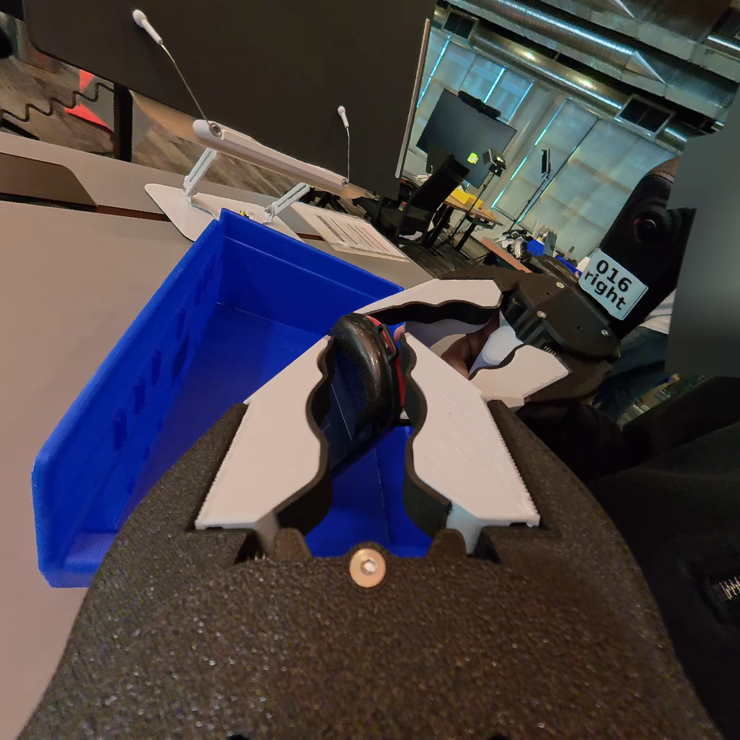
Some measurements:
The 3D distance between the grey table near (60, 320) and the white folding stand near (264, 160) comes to 0.29 metres.
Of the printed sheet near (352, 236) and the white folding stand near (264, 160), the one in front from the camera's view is the white folding stand.
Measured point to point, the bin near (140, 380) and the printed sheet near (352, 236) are 0.70 metres apart.
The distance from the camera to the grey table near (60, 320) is 0.25 metres.
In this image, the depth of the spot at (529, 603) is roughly 0.05 metres.
